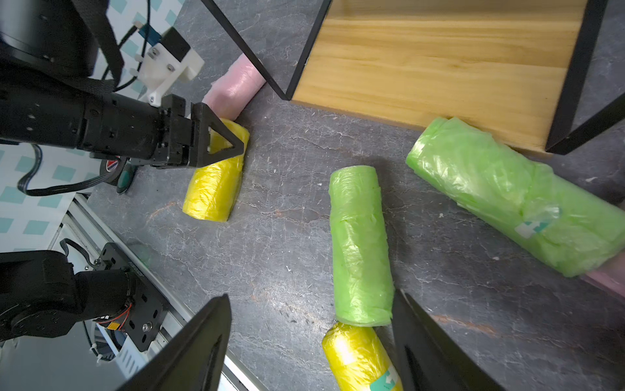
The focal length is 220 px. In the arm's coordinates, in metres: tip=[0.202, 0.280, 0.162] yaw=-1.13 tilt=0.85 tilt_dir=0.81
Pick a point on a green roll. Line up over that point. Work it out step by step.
Green roll: pixel (561, 223)
Going straight down, the gripper lands at: (356, 290)
Gap right in the picture ≈ 0.145 m
Gap up in the picture ≈ 0.047 m
Picture right, in the arm's axes = (cos(yaw), sin(yaw)) = (cos(-1.13), sin(-1.13)) = (0.427, -0.904)
Picture up, in the arm's axes = (-sin(yaw), cos(yaw)) = (0.904, 0.427)
Move = gap right × picture right + gap up × picture up = 0.145 × (0.427, -0.904) + 0.047 × (0.904, 0.427) = (0.104, -0.111) m
Goal = tip + move = (0.202, 0.280) + (0.104, -0.111) = (0.306, 0.169) m
Length of the move = √(0.104² + (-0.111)²) = 0.152 m
Already lined up (within 0.02 m)? 0.152 ≥ 0.02, so no
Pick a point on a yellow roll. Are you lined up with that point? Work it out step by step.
Yellow roll: pixel (361, 365)
Going straight down, the gripper lands at: (356, 290)
Gap right in the picture ≈ -0.001 m
Gap up in the picture ≈ -0.053 m
Picture right, in the arm's axes = (cos(yaw), sin(yaw)) = (cos(-1.13), sin(-1.13)) = (0.427, -0.904)
Picture up, in the arm's axes = (-sin(yaw), cos(yaw)) = (0.904, 0.427)
Move = gap right × picture right + gap up × picture up = -0.001 × (0.427, -0.904) + (-0.053) × (0.904, 0.427) = (-0.048, -0.022) m
Goal = tip + move = (0.202, 0.280) + (-0.048, -0.022) = (0.154, 0.258) m
Length of the move = √((-0.048)² + (-0.022)²) = 0.053 m
Lined up (within 0.02 m)? 0.053 ≥ 0.02, so no
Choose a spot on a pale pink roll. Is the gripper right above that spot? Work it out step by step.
Pale pink roll: pixel (237, 86)
Going straight down, the gripper lands at: (356, 290)
Gap right in the picture ≈ -0.157 m
Gap up in the picture ≈ 0.252 m
Picture right, in the arm's axes = (cos(yaw), sin(yaw)) = (cos(-1.13), sin(-1.13)) = (0.427, -0.904)
Picture up, in the arm's axes = (-sin(yaw), cos(yaw)) = (0.904, 0.427)
Move = gap right × picture right + gap up × picture up = -0.157 × (0.427, -0.904) + 0.252 × (0.904, 0.427) = (0.161, 0.250) m
Goal = tip + move = (0.202, 0.280) + (0.161, 0.250) = (0.363, 0.530) m
Length of the move = √(0.161² + 0.250²) = 0.297 m
Lined up (within 0.02 m)? 0.297 ≥ 0.02, so no
